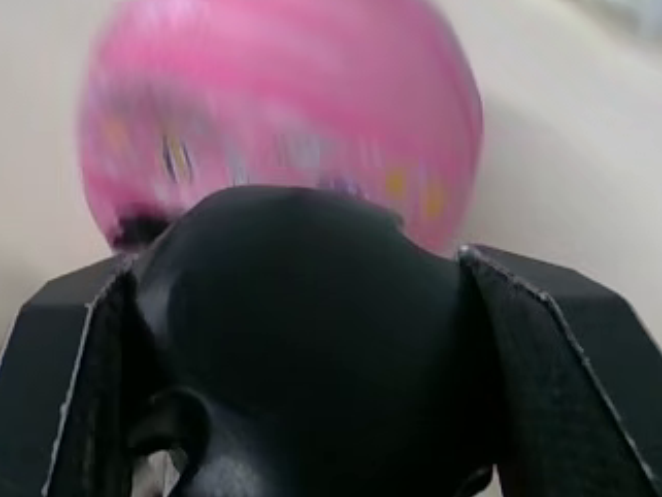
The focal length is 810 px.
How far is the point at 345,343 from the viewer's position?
8.1 cm

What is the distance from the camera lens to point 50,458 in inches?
2.31

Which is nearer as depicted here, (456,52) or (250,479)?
(250,479)

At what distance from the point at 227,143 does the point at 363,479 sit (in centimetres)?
24.3

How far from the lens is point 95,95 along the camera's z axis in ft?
1.158

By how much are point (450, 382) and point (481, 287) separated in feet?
0.044

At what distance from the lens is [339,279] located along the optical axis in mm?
85

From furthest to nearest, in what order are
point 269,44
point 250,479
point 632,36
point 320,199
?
1. point 632,36
2. point 269,44
3. point 320,199
4. point 250,479

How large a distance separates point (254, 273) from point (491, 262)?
2.6cm

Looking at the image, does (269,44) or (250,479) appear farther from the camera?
(269,44)

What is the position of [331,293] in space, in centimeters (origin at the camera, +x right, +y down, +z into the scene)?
(0.0, 0.5, 8.4)

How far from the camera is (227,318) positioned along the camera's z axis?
0.080 m

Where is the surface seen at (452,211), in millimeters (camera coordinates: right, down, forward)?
(52, -16, 362)

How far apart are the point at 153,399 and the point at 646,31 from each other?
1.859 ft

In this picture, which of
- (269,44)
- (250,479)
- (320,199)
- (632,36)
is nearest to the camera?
(250,479)

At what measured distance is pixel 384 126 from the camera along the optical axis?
1.032 ft

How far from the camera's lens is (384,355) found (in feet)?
0.266

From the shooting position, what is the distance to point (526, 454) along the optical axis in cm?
7.9

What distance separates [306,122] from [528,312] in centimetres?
23.4

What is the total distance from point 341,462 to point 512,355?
0.80 inches

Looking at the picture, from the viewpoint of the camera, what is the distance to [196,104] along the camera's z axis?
1.009ft

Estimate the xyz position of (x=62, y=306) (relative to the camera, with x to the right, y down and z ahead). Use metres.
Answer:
(-0.025, 0.005, 0.072)
